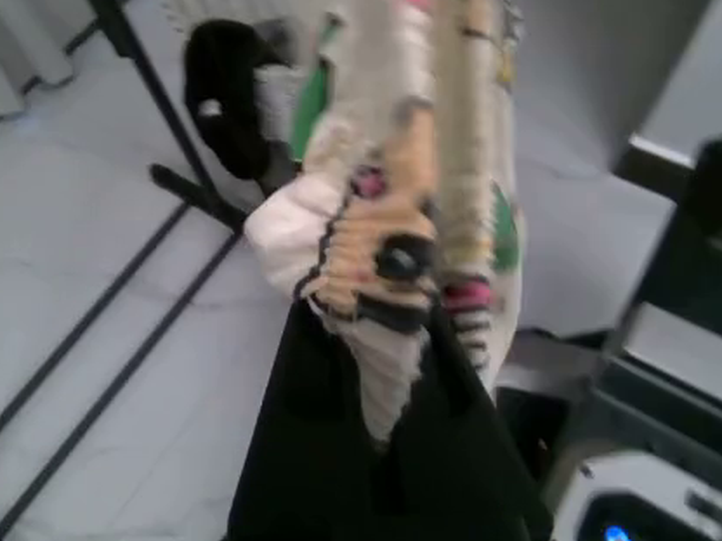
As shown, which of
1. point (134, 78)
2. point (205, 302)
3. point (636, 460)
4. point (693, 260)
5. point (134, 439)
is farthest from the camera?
point (134, 78)

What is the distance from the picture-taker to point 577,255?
3.503 ft

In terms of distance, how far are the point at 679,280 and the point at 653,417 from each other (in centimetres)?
12.1

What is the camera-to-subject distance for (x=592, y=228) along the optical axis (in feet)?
3.58

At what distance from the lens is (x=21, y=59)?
1279mm

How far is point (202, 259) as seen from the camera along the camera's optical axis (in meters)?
1.11

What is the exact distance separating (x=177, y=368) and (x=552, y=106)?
0.93 metres

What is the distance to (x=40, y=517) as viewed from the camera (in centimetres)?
90.1

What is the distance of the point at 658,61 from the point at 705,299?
0.96m

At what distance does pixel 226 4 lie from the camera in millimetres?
913

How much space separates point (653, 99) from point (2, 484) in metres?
1.46

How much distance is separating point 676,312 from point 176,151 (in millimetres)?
1064

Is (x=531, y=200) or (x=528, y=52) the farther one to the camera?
(x=528, y=52)

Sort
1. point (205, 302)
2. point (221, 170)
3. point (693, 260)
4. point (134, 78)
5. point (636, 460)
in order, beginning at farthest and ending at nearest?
point (134, 78) > point (221, 170) > point (205, 302) > point (693, 260) > point (636, 460)

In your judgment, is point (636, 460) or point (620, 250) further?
point (620, 250)

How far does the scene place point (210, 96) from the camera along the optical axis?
0.67 meters

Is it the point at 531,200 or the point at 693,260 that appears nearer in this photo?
the point at 693,260

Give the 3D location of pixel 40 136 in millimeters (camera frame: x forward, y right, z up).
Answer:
(1298, -783, 330)

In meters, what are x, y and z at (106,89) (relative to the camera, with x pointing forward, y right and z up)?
(1.359, -0.644, 0.460)

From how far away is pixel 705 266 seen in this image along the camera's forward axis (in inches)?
20.34

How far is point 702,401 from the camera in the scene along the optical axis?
0.47 meters

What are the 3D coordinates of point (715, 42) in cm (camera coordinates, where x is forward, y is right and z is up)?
(84.1, 50.2, 32.6)

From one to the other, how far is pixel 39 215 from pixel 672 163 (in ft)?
4.18
